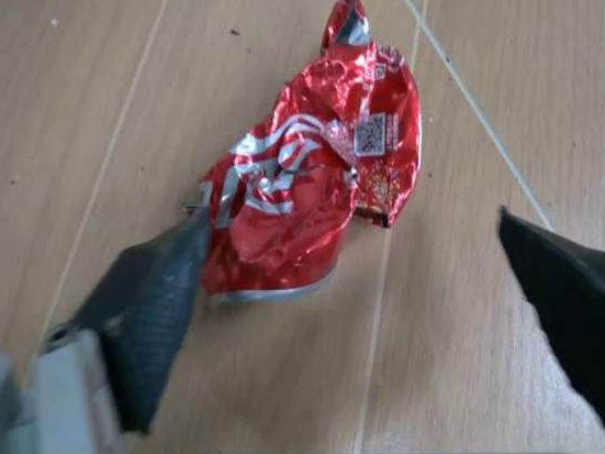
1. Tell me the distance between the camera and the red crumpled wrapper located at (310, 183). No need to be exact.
about 14 cm
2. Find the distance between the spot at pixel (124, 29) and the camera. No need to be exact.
about 19 cm
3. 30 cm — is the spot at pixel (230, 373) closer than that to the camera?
yes
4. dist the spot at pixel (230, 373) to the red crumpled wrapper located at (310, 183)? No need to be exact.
about 7 cm
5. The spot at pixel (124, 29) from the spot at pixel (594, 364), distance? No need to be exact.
about 23 cm
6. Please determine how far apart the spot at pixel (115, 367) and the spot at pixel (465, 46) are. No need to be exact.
about 20 cm
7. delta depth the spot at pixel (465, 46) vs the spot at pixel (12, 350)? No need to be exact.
about 4 cm
